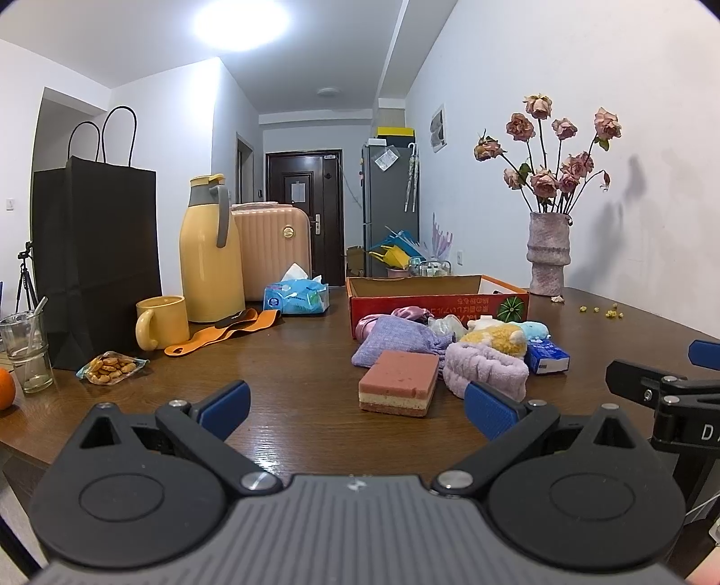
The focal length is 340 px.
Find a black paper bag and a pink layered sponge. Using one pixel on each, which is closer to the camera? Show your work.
Black paper bag: at (93, 224), depth ≈ 38.3 cm
Pink layered sponge: at (401, 380), depth ≈ 33.3 cm
Depths: 33.3 < 38.3
Closer to the camera: pink layered sponge
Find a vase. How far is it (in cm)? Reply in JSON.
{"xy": [548, 244], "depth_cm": 82.2}
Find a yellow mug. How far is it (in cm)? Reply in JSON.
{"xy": [161, 326], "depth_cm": 49.1}
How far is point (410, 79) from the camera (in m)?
3.022
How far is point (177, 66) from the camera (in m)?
2.407
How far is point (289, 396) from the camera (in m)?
0.366
